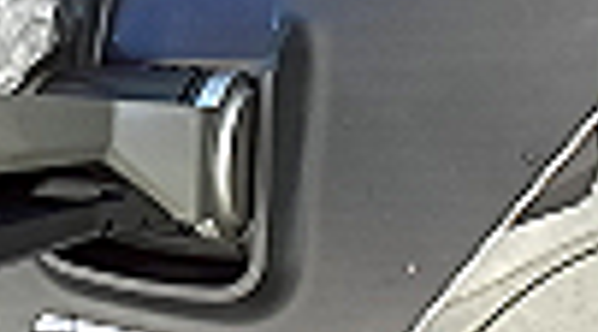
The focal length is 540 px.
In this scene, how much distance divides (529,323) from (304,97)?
1.562ft

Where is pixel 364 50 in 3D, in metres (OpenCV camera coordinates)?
(0.046, -0.083, 0.385)

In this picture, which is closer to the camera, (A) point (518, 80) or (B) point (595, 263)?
(A) point (518, 80)

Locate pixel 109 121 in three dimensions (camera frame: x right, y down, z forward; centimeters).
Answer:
(-10.1, -2.4, 27.8)

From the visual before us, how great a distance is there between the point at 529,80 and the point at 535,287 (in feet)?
1.37

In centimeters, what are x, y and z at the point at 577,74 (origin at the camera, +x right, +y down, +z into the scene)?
(17.7, -5.9, 35.8)

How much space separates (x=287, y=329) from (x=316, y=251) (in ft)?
0.20

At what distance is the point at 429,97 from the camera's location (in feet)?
1.23

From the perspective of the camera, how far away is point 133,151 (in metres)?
0.29

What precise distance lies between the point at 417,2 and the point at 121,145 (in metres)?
0.23

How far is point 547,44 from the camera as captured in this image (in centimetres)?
36.2

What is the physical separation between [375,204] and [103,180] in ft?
0.61

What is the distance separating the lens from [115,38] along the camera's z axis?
17.74 inches

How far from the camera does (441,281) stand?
367mm

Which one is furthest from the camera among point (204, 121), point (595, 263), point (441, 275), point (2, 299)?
point (595, 263)

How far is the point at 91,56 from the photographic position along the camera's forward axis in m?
0.45

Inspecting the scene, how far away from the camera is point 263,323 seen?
1.263 ft

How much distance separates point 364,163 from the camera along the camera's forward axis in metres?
0.38

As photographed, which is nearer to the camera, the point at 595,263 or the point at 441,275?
the point at 441,275

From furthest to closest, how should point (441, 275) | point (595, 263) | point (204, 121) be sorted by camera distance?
point (595, 263) > point (441, 275) > point (204, 121)

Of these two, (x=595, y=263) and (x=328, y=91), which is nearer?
(x=328, y=91)

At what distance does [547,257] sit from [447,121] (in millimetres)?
418

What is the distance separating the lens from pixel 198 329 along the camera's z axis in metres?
0.40
